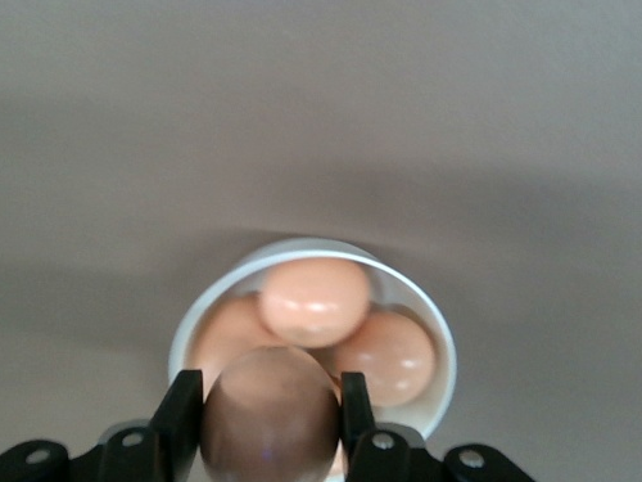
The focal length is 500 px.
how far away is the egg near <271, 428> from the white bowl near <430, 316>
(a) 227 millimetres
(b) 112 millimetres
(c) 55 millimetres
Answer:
b
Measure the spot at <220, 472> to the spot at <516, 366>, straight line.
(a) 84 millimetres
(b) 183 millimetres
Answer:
b
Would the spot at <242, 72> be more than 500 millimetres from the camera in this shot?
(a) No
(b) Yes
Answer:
a
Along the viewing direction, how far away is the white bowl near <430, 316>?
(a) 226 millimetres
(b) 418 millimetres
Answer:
a
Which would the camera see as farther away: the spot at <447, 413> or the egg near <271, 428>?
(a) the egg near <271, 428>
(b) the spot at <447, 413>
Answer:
b
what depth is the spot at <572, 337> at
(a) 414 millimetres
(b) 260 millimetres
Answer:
b
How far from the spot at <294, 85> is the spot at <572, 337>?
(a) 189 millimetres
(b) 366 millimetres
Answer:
a
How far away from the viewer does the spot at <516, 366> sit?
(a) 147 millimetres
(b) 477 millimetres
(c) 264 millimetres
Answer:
c
